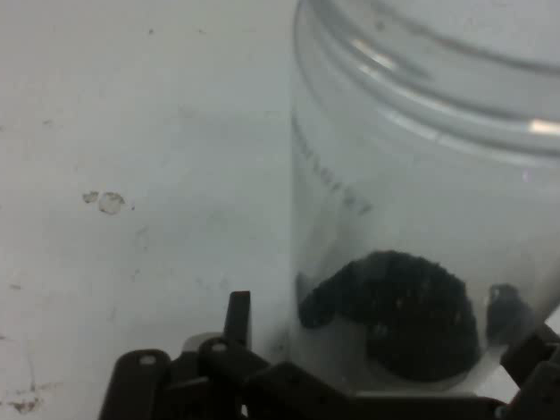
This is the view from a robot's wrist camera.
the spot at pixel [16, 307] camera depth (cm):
23
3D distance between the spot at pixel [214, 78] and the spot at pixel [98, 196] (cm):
10
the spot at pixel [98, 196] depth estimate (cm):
26
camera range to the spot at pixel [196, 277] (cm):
24
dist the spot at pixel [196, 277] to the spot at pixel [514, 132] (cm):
18
